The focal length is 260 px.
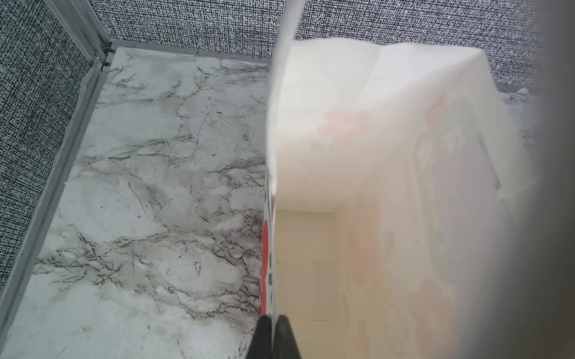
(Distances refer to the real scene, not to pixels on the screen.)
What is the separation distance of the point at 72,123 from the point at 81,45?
13.7 centimetres

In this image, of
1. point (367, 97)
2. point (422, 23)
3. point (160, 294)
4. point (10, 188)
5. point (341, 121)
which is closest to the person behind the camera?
point (367, 97)

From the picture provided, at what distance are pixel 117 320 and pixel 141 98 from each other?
1.021 feet

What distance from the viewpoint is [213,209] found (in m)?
0.361

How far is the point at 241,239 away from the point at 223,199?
6.1cm

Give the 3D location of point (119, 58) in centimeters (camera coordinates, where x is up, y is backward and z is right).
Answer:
(19.9, -43.4, -29.8)

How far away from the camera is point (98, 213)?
33.9cm

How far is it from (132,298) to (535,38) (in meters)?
0.725

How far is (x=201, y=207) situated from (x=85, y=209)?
15.9 centimetres

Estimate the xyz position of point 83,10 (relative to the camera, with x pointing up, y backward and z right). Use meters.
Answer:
(0.262, -0.407, -0.339)

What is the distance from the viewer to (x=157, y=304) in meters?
0.310

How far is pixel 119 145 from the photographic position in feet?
1.240

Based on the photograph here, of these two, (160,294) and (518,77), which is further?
(518,77)

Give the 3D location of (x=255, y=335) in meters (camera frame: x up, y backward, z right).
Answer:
(-0.047, -0.080, -0.011)

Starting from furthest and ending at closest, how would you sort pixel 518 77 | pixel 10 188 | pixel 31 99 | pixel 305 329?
1. pixel 518 77
2. pixel 31 99
3. pixel 10 188
4. pixel 305 329

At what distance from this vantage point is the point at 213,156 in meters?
0.391

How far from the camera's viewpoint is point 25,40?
347 millimetres

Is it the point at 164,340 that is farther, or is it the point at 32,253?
the point at 32,253

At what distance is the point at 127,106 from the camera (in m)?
0.403

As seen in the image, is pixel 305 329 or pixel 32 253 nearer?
pixel 305 329

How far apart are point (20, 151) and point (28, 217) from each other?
0.312ft

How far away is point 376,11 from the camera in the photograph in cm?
43.0

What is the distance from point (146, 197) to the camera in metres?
0.356
